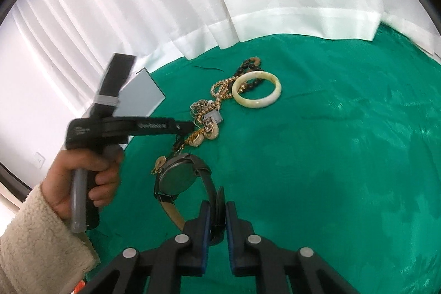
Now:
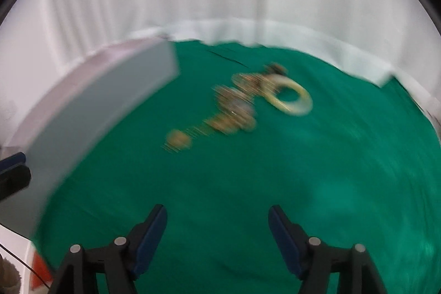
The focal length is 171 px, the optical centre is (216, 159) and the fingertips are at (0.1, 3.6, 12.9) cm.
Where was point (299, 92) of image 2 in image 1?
[270, 80]
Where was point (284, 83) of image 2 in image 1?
[251, 77]
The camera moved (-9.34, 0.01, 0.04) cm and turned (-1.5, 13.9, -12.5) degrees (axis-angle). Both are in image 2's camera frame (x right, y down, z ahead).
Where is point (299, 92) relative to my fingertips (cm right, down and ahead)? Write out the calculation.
Match in image 1: (270, 80)
Lens distortion: too large to triangulate
Estimated depth ≈ 26.2 cm
Right of the camera ≈ 14.7 cm
Down from the camera ≈ -12.1 cm
From the fingertips = (right, down, depth) - fingertips = (14.7, -12.1, 26.2) - (0.1, 3.6, 12.9) = (14.6, -15.7, 13.3) cm
Is that point where the fingertips would close? no
